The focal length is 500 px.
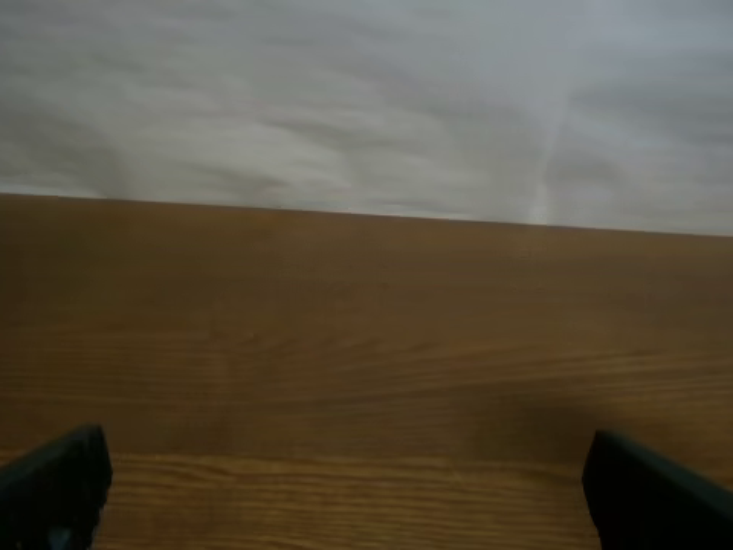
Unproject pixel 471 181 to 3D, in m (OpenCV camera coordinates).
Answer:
(0.132, -0.119, 0.636)

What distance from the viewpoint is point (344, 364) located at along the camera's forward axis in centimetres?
38.6

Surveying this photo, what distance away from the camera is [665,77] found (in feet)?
1.923

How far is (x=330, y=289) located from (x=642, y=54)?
443 millimetres

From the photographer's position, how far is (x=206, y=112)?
569mm

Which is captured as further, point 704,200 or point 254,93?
point 704,200

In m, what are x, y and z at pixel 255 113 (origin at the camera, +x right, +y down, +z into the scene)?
(-0.130, -0.189, 0.574)

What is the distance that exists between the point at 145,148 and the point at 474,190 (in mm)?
411

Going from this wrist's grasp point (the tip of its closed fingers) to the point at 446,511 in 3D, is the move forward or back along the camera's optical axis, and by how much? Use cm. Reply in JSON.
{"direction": "forward", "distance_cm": 18.7}

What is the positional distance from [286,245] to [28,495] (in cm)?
48.5

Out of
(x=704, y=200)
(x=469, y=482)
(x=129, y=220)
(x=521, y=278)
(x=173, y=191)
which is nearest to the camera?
(x=469, y=482)

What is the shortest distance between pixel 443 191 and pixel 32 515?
60.3 centimetres

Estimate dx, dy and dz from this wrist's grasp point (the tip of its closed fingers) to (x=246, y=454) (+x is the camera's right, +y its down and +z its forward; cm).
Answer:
(-7.0, 7.5, 20.7)

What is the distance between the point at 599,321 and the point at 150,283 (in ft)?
1.392

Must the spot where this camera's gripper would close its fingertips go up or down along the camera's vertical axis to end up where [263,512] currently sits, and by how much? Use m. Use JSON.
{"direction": "down", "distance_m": 0.096}

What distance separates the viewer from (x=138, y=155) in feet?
1.932

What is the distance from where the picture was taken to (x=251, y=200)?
63.1cm

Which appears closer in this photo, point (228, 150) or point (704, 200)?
point (228, 150)

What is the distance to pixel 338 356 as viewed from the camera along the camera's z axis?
393 millimetres

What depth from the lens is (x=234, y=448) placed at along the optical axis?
1.002 ft

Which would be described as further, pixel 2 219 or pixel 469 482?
pixel 2 219

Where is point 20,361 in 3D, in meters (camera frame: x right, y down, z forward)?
(-0.257, 0.064, 0.352)

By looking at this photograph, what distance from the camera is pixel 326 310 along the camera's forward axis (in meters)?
0.446

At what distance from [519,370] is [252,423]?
0.696ft

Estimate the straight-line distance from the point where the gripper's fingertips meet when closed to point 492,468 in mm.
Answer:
247

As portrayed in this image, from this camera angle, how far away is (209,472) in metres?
0.289

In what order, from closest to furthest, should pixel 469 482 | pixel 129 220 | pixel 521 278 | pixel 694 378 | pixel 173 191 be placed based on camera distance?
1. pixel 469 482
2. pixel 694 378
3. pixel 521 278
4. pixel 129 220
5. pixel 173 191
